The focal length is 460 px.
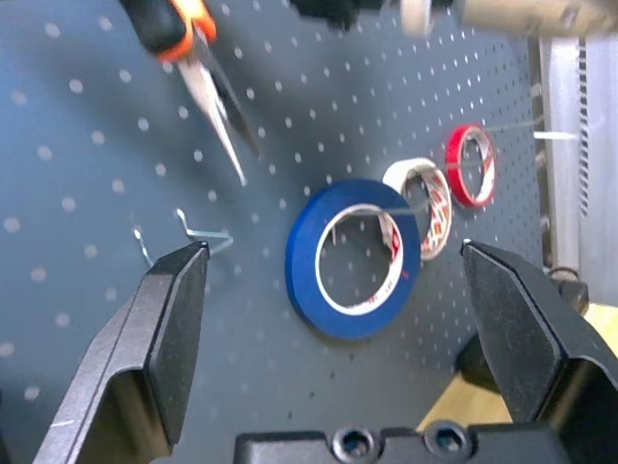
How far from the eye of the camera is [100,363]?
0.079 m

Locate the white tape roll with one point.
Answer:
[420, 205]

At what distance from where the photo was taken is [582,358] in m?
0.077

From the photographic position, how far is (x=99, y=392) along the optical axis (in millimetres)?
73

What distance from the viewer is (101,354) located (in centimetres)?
8.1

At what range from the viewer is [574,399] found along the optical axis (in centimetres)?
8.2

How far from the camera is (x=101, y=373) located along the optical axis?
3.03 inches

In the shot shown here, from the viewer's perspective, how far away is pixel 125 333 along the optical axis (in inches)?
3.38

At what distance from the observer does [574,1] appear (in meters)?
0.160
